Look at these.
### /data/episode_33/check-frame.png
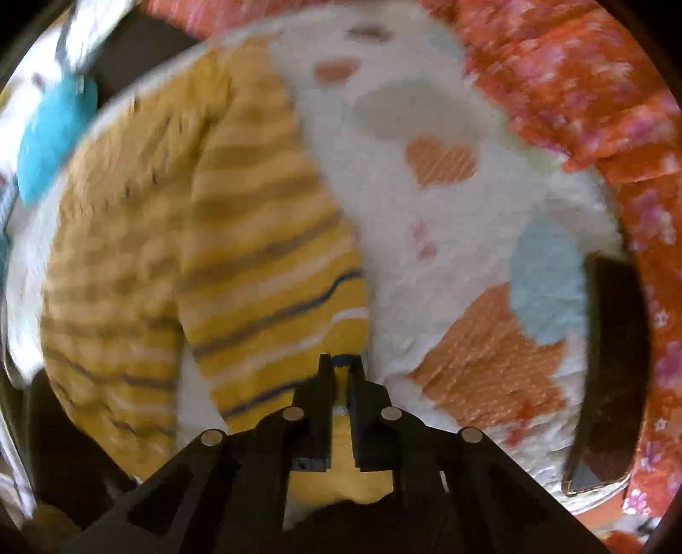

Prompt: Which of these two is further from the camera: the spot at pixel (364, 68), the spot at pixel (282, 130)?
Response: the spot at pixel (364, 68)

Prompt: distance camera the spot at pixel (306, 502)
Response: around 12.5 cm

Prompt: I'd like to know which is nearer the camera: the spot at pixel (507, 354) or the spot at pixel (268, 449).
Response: the spot at pixel (268, 449)

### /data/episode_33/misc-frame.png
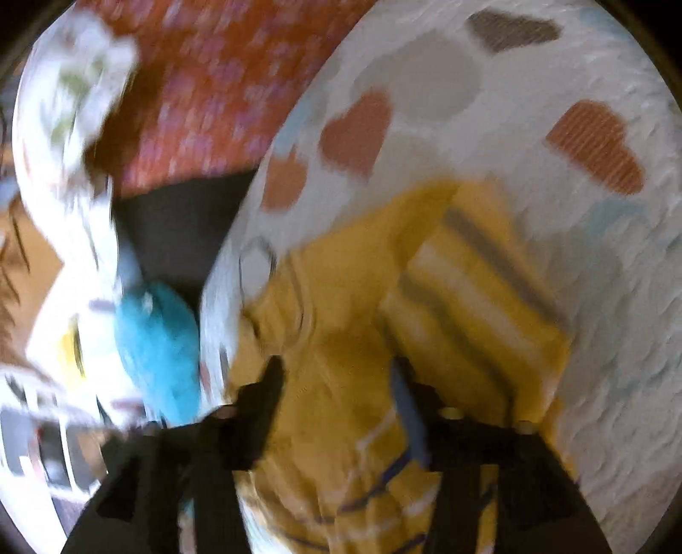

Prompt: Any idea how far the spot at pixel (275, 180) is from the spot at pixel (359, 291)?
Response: around 21.5 cm

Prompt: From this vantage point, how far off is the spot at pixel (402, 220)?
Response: around 14.8 cm

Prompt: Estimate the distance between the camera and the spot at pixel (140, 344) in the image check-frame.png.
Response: around 15.4 cm

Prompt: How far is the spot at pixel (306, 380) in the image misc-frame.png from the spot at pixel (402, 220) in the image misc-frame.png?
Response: around 14.4 cm

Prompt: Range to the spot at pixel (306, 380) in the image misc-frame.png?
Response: around 20.7 cm

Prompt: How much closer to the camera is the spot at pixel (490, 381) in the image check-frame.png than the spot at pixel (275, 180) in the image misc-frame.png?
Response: 18.0 cm

